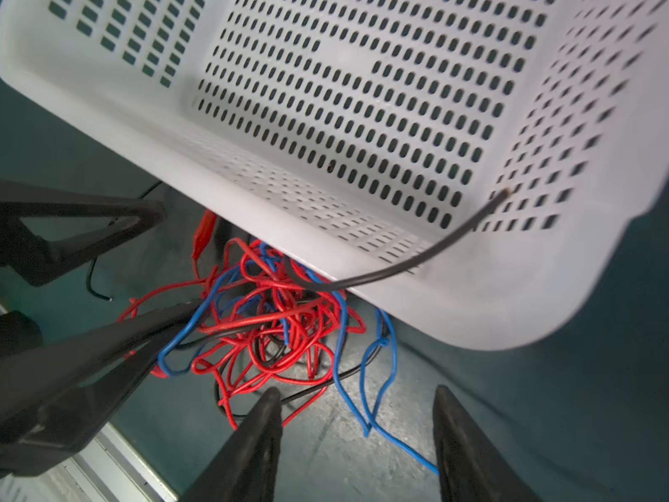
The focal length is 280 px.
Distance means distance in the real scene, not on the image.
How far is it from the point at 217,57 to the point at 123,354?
24.7 centimetres

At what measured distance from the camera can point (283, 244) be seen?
118 mm

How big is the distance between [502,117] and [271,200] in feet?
0.543

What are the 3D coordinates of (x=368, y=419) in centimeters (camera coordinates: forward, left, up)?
(20.3, -2.6, -11.3)

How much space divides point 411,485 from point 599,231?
7.54 inches

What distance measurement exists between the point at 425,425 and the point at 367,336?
0.067 metres

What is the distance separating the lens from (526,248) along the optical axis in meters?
0.102

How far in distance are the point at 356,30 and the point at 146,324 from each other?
24.0 cm

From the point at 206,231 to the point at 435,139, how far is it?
7.91 inches

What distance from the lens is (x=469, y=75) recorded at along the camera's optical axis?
7.74 inches

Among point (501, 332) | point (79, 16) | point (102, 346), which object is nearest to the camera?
point (501, 332)

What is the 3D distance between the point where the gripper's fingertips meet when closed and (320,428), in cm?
14.2

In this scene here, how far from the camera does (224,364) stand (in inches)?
9.42

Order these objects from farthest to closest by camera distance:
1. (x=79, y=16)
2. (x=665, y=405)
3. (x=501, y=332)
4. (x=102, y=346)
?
(x=79, y=16) > (x=665, y=405) > (x=102, y=346) > (x=501, y=332)

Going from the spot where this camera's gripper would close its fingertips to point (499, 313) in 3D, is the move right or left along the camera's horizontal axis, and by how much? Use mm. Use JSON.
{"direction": "right", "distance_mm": 49}

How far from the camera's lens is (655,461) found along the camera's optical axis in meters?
0.150

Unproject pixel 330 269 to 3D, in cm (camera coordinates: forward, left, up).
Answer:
(11.1, 0.1, -0.6)

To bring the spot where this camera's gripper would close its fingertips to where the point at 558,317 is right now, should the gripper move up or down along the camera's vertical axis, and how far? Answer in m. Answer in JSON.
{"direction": "up", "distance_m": 0.027}

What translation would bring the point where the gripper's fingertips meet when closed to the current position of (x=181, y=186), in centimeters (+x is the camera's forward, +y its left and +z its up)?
(3.9, 7.6, 7.6)

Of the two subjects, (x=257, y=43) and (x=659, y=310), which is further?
(x=257, y=43)

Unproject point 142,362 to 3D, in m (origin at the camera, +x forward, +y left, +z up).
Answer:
(0.149, 0.094, -0.051)

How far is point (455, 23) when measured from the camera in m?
0.197

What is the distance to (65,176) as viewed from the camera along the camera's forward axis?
1.070 ft

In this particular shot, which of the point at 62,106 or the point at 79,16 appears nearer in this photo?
the point at 62,106

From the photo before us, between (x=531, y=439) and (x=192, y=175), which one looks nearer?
(x=192, y=175)

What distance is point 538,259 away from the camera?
0.092m

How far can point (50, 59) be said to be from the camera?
200mm
